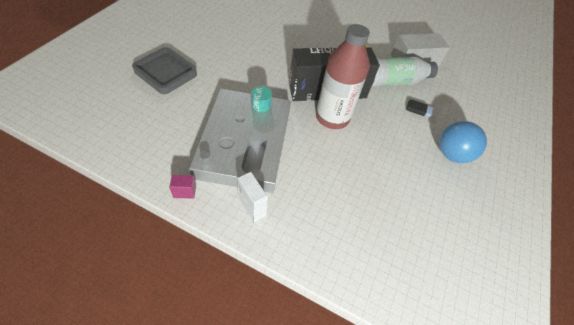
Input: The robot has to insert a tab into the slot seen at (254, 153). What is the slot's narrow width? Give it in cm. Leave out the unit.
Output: 2.8
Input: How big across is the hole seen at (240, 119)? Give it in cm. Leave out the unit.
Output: 1.4
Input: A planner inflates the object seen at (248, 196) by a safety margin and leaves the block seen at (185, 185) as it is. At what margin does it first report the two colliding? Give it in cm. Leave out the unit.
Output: 6.1
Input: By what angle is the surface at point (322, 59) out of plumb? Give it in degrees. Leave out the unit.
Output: 90
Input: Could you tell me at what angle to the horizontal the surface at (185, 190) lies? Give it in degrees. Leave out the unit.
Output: 88
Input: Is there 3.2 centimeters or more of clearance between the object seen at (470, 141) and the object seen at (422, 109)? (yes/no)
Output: Yes
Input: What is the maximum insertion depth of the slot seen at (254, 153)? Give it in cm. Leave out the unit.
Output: 2.6
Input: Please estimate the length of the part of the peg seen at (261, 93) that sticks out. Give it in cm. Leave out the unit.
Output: 2.5
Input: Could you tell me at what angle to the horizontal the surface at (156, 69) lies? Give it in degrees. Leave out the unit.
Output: 0
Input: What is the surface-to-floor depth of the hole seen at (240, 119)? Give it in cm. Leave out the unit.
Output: 0.4
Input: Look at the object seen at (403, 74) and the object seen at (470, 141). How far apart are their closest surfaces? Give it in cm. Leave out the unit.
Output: 12.3
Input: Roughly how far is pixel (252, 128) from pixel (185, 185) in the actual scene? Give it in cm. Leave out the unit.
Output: 13.5
